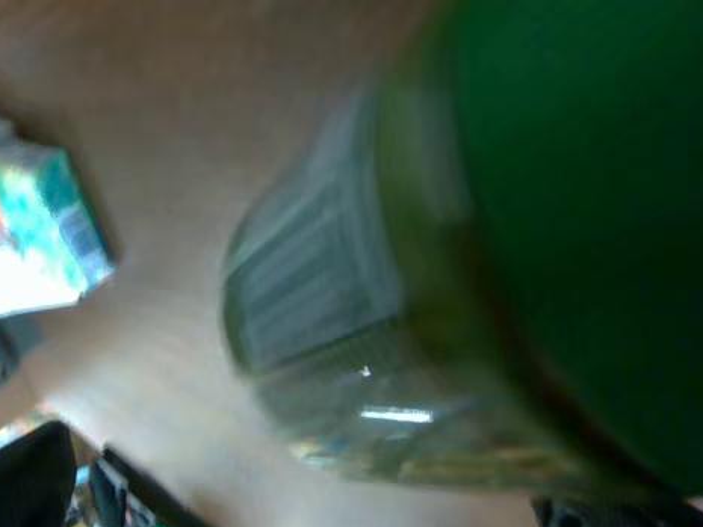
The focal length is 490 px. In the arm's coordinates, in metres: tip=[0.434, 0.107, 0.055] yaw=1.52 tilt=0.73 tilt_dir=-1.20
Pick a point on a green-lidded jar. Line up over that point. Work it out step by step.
Green-lidded jar: pixel (504, 296)
Spot straight below the gripper: (412, 320)
Offset right in the image ≈ 0.018 m
Offset up in the image ≈ 0.019 m
Image right, in the arm's axes = (cos(yaw), sin(yaw)) = (cos(1.52), sin(1.52)) = (0.051, 0.999)
Image up, in the arm's axes = (-sin(yaw), cos(yaw)) = (-0.999, 0.051)
Move = offset right · image right + offset up · image up = 0.018 · (0.051, 0.999) + 0.019 · (-0.999, 0.051) = (-0.018, 0.019) m
New position = tip + move = (0.434, 0.107) + (-0.018, 0.019) = (0.416, 0.126) m
Distance to move = √((-0.018)² + 0.019²) = 0.026 m
Lined up before the move (within 0.02 m)? 0.026 ≥ 0.02, so no
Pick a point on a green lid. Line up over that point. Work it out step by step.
Green lid: pixel (622, 91)
Spot straight below the gripper: (412, 320)
Offset right in the image ≈ 0.022 m
Offset up in the image ≈ 0.059 m
Image right, in the arm's axes = (cos(yaw), sin(yaw)) = (cos(1.52), sin(1.52)) = (0.051, 0.999)
Image up, in the arm's axes = (-sin(yaw), cos(yaw)) = (-0.999, 0.051)
Move = offset right · image right + offset up · image up = 0.022 · (0.051, 0.999) + 0.059 · (-0.999, 0.051) = (-0.058, 0.025) m
New position = tip + move = (0.434, 0.107) + (-0.058, 0.025) = (0.376, 0.132) m
Distance to move = √((-0.058)² + 0.025²) = 0.063 m
Lined up before the move (within 0.02 m)? 0.063 ≥ 0.02, so no
